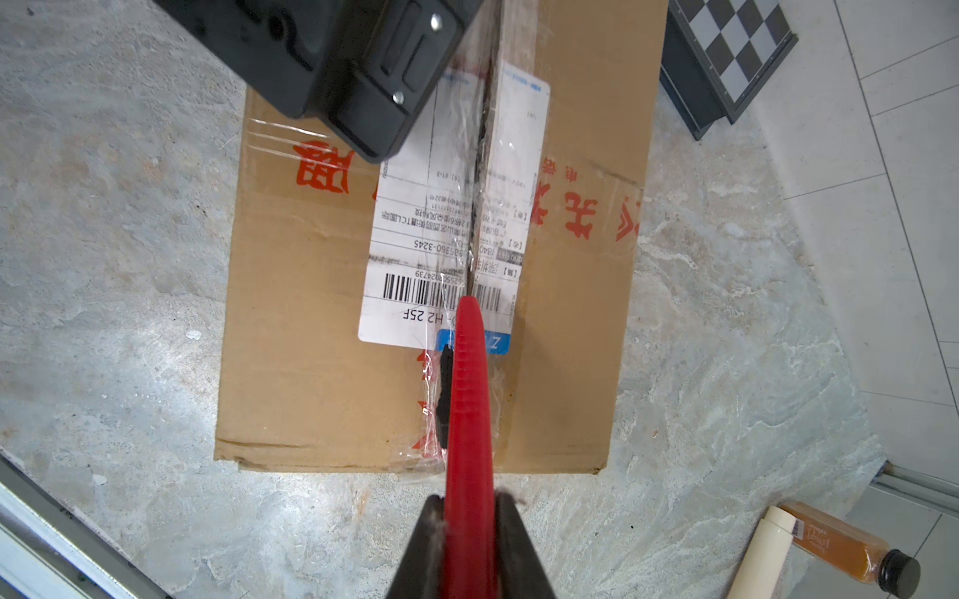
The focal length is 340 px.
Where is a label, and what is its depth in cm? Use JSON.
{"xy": [414, 288], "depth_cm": 15.2}
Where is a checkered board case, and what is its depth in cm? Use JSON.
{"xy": [744, 38], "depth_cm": 32.8}
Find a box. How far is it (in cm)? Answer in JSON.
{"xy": [321, 396], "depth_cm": 14.4}
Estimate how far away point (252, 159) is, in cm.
13.2
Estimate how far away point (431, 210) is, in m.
0.15
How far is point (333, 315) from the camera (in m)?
0.14
